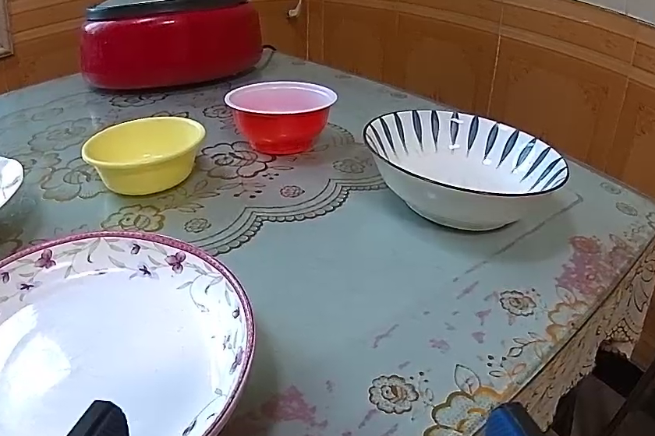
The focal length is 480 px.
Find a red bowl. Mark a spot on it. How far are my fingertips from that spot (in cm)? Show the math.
Where the fingertips would meet: pixel (310, 400), depth ≈ 12.9 cm
Red bowl: pixel (283, 116), depth ≈ 44.7 cm
Forward = object depth - fingertip depth = 44.7 - 12.9 = 31.8 cm
Right of the fingertips ≈ -2.3 cm
Down from the fingertips ≈ -18.3 cm
Total distance = √(forward² + right² + down²) = √(31.8² + (-2.3)² + (-18.3)²) = 36.8 cm
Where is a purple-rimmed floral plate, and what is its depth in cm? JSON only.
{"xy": [83, 356], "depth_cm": 25.4}
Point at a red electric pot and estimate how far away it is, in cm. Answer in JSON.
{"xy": [172, 40], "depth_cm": 64.8}
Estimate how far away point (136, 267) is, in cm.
31.1
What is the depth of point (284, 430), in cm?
23.1
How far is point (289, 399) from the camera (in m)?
0.247
